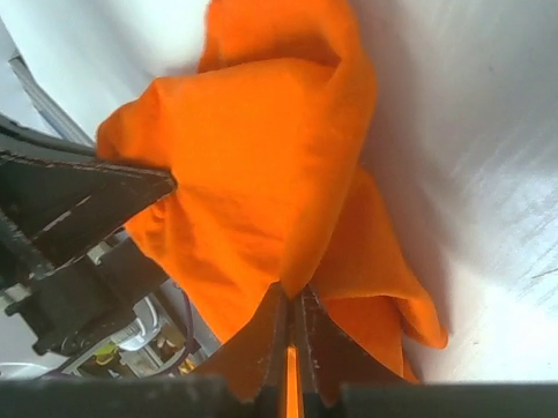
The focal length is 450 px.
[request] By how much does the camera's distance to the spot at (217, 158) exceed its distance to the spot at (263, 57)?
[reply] 51 mm
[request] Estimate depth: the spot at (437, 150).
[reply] 126 mm
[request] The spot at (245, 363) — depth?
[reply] 86 mm
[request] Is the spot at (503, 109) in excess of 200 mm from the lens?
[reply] no
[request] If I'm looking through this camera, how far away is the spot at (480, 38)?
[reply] 98 mm
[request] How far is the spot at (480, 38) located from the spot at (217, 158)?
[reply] 125 mm
